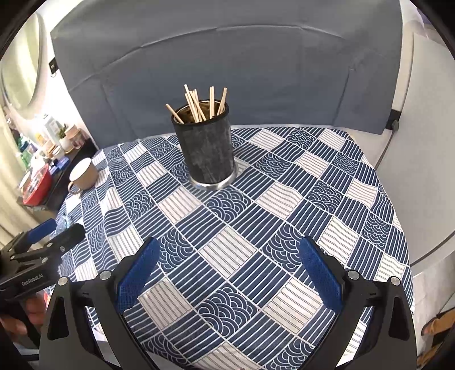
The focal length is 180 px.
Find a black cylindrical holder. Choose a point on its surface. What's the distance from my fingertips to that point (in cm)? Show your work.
Where the fingertips would meet: at (228, 237), depth ≈ 12.9 cm
Black cylindrical holder: at (206, 143), depth ≈ 29.6 cm
Ahead = object depth - fingertip depth = 29.6 - 12.9 = 16.7 cm
Right of the fingertips ≈ -3.7 cm
Down from the fingertips ≈ -11.7 cm
Total distance = √(ahead² + right² + down²) = √(16.7² + (-3.7)² + (-11.7)²) = 20.7 cm
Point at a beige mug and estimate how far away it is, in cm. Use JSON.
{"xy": [84, 174], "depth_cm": 40.3}
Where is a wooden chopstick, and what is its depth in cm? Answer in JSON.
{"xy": [171, 111], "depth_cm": 29.4}
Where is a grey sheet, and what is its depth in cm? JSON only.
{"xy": [313, 62], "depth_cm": 33.3}
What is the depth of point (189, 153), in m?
0.32
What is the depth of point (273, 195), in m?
0.36
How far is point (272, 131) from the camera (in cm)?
49.4
